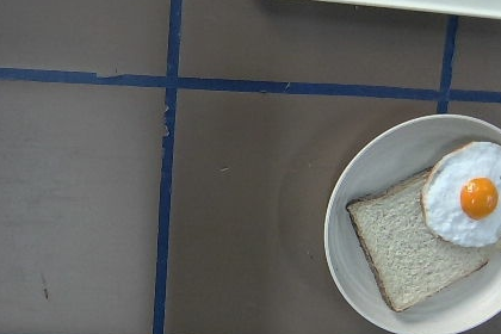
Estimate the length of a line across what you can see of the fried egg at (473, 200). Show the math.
Actual size ~ 9.0 cm
Opposite edges: (473, 142), (473, 246)
Apparent size = 246 - 142 = 104 px
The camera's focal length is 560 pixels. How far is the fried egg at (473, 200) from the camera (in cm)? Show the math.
Distance = focal length * actual size / apparent size = 560 * 9.0 / 104 = 48.5 cm
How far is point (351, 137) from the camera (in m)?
0.488
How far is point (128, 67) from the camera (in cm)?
46.5
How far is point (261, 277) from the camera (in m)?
0.511
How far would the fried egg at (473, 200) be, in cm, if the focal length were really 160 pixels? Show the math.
Distance = focal length * actual size / apparent size = 160 * 9.0 / 104 = 13.8 cm
